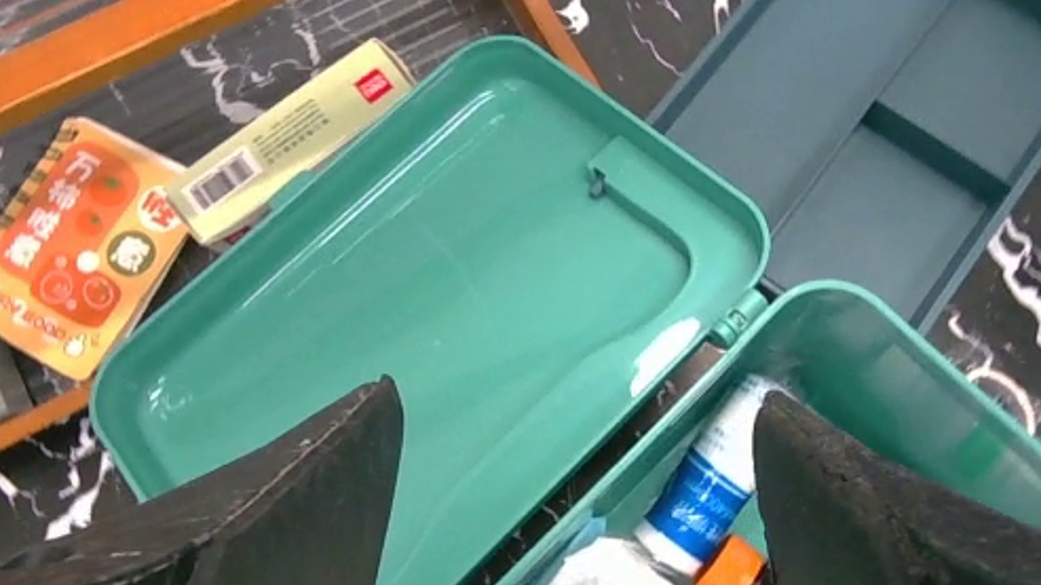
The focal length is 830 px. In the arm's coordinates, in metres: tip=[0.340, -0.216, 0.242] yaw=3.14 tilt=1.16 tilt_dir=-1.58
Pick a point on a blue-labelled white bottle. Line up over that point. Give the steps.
Blue-labelled white bottle: pixel (708, 486)
Where the gripper would land: (576, 465)
Gap right in the picture ≈ 0.051 m
Gap up in the picture ≈ -0.002 m
Picture right, in the arm's axes = (cos(yaw), sin(yaw)) = (cos(3.14), sin(3.14)) = (-1.000, 0.002)
Picture up, in the arm's axes = (-sin(yaw), cos(yaw)) = (-0.002, -1.000)
Move = gap right × picture right + gap up × picture up = 0.051 × (-1.000, 0.002) + (-0.002) × (-0.002, -1.000) = (-0.051, 0.002) m
Target = tip + move = (0.340, -0.216) + (-0.051, 0.002) = (0.289, -0.214) m
Length of the move = √((-0.051)² + 0.002²) = 0.051 m
Lined up to begin with (within 0.02 m)? 0.051 ≥ 0.02, so no
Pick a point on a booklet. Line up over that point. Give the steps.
Booklet: pixel (66, 239)
Where the gripper would land: (576, 465)
Gap right in the picture ≈ -0.239 m
Gap up in the picture ≈ 0.111 m
Picture right, in the arm's axes = (cos(yaw), sin(yaw)) = (cos(3.14), sin(3.14)) = (-1.000, 0.002)
Picture up, in the arm's axes = (-sin(yaw), cos(yaw)) = (-0.002, -1.000)
Move = gap right × picture right + gap up × picture up = -0.239 × (-1.000, 0.002) + 0.111 × (-0.002, -1.000) = (0.239, -0.111) m
Target = tip + move = (0.340, -0.216) + (0.239, -0.111) = (0.579, -0.327) m
Length of the move = √(0.239² + (-0.111)²) = 0.264 m
Lined up to begin with (within 0.02 m)? 0.264 ≥ 0.02, so no
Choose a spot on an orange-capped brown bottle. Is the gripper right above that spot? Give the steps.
Orange-capped brown bottle: pixel (737, 577)
Where the gripper would land: (576, 465)
Gap right in the picture ≈ 0.062 m
Gap up in the picture ≈ -0.036 m
Picture right, in the arm's axes = (cos(yaw), sin(yaw)) = (cos(3.14), sin(3.14)) = (-1.000, 0.002)
Picture up, in the arm's axes = (-sin(yaw), cos(yaw)) = (-0.002, -1.000)
Move = gap right × picture right + gap up × picture up = 0.062 × (-1.000, 0.002) + (-0.036) × (-0.002, -1.000) = (-0.062, 0.036) m
Target = tip + move = (0.340, -0.216) + (-0.062, 0.036) = (0.278, -0.180) m
Length of the move = √((-0.062)² + 0.036²) = 0.072 m
Lined up (within 0.02 m)? 0.072 ≥ 0.02, so no
